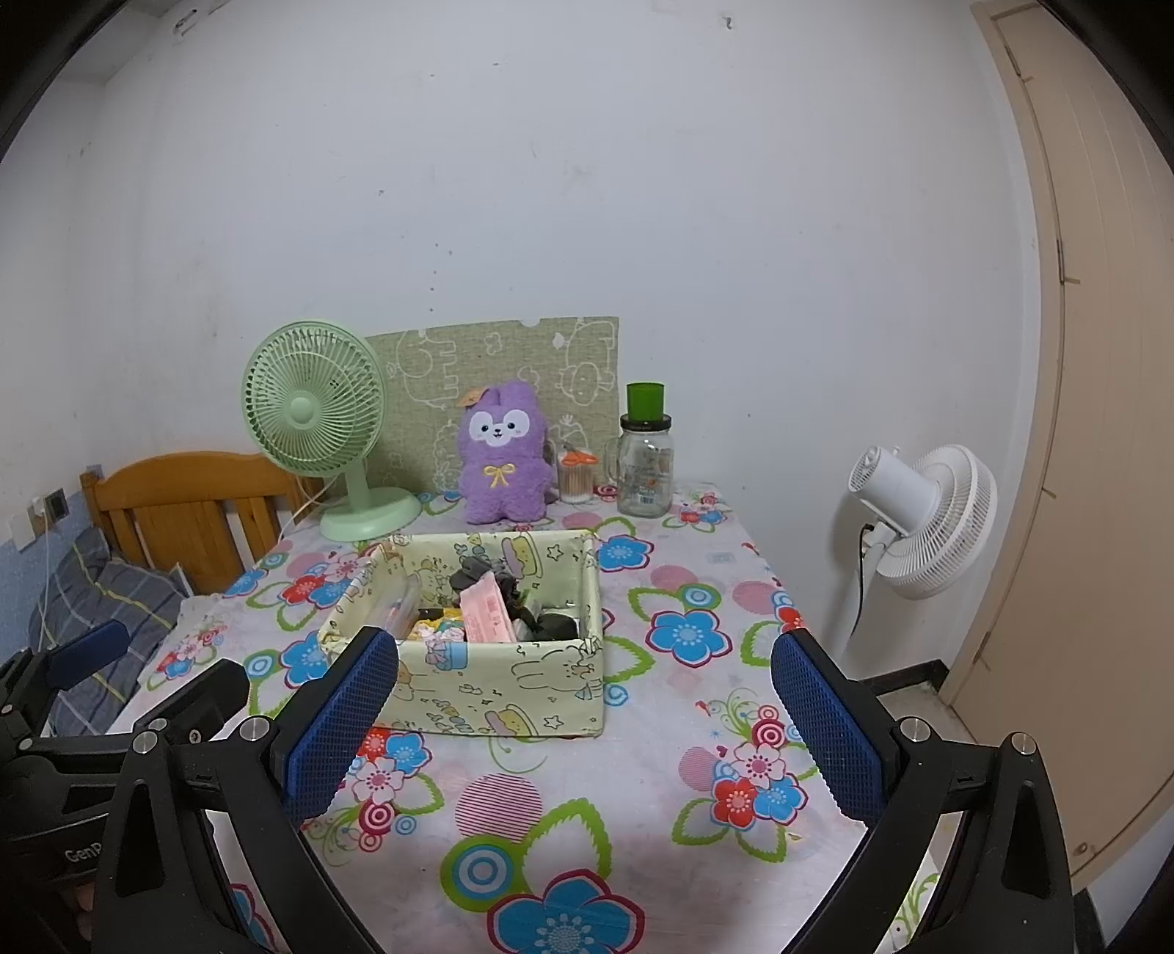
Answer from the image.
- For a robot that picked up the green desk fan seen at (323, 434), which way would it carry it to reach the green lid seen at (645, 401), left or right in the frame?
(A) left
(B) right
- (B) right
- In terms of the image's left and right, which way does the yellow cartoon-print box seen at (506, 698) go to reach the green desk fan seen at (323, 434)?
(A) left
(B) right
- (A) left
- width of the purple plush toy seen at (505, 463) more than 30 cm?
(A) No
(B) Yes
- (A) No
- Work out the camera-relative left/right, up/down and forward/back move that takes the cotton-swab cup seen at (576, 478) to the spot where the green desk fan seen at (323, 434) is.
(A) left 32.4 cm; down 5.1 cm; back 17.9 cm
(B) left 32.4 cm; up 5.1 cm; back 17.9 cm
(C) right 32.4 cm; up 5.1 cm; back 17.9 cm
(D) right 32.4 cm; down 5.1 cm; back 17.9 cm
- (B) left 32.4 cm; up 5.1 cm; back 17.9 cm
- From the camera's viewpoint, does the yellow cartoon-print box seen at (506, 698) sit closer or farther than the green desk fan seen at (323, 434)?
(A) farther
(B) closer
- (B) closer
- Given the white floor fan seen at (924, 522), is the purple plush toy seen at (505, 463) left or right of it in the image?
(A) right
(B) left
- (B) left
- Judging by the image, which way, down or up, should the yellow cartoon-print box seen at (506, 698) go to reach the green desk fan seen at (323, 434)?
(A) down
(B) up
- (B) up
